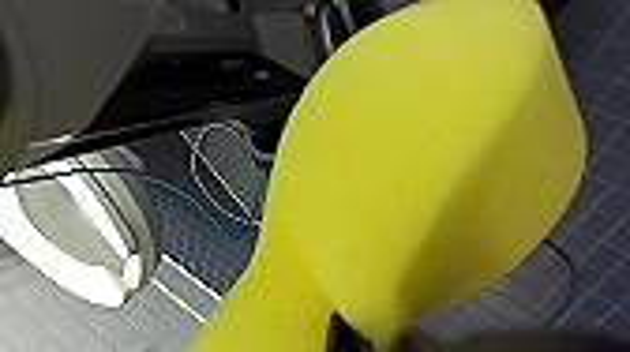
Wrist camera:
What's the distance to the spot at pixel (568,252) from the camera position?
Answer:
about 60.6 centimeters
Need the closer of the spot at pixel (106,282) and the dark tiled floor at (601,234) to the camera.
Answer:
the dark tiled floor at (601,234)
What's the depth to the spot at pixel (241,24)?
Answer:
about 28.8 centimeters
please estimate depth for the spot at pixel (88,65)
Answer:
about 16.6 centimeters
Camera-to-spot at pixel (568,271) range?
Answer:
about 61.8 centimeters
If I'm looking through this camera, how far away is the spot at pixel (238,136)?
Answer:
about 55.7 centimeters
